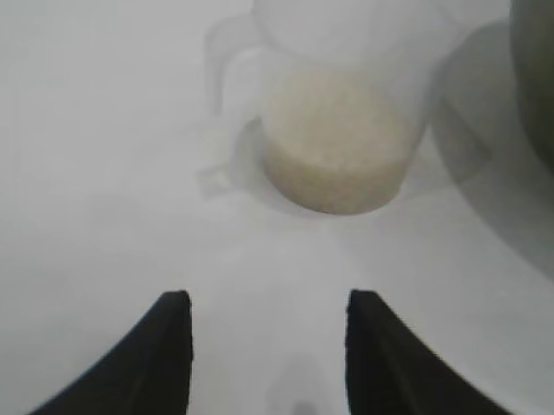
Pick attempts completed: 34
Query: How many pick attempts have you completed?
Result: I have completed 34 pick attempts.
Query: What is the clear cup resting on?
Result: The clear cup is resting on a white surface.
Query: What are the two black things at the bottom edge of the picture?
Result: Gripper fingers
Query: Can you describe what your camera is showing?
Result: A clear cup with a handle, holding something pale beige, sits on a white surface beside a dark rounded object, with two black gripper fingers at the bottom of the view.
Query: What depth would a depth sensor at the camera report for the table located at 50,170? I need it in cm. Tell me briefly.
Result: Its depth is about 23.8 cm.
